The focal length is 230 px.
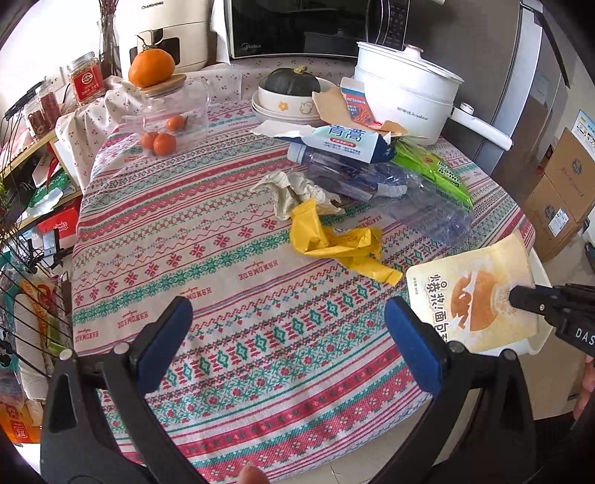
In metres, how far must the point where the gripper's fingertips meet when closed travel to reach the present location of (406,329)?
0.07

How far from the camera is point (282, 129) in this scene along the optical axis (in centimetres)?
20.1

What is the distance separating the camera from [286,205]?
0.24m

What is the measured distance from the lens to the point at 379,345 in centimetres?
17.7

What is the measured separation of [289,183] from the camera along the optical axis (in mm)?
224

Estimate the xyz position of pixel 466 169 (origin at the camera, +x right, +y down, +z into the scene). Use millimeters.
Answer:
(384, -139, 368)

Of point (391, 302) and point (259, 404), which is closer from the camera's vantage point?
point (391, 302)

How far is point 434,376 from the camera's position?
0.06 metres

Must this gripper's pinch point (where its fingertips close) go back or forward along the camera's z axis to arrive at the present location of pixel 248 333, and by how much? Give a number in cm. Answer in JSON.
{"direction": "forward", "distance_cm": 5.2}

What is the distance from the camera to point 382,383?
0.510ft

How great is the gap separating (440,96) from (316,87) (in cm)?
23.2

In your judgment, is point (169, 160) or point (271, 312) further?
point (169, 160)

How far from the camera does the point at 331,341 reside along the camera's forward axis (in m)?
0.18

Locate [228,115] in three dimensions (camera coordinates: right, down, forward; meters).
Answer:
(-0.126, -0.252, 0.432)

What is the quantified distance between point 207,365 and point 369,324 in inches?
5.88

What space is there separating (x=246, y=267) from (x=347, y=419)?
0.17 meters

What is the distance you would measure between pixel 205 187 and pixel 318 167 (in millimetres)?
156

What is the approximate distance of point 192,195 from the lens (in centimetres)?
28.2

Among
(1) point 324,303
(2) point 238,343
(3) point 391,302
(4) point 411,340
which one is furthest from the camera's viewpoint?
(1) point 324,303

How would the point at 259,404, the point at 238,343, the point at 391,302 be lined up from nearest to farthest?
the point at 391,302 < the point at 259,404 < the point at 238,343

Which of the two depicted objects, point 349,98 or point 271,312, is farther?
point 349,98

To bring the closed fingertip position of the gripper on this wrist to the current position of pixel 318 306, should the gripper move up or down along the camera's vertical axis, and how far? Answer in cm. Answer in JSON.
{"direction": "down", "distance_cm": 3.2}

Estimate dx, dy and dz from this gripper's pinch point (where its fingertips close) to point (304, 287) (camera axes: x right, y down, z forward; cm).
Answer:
(1.6, 1.6, 8.3)

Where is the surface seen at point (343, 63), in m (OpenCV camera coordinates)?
(0.146, -0.450, 0.467)

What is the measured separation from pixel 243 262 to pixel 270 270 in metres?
0.03

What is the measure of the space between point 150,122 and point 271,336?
1.153 ft

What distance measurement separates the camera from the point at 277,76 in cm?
32.2
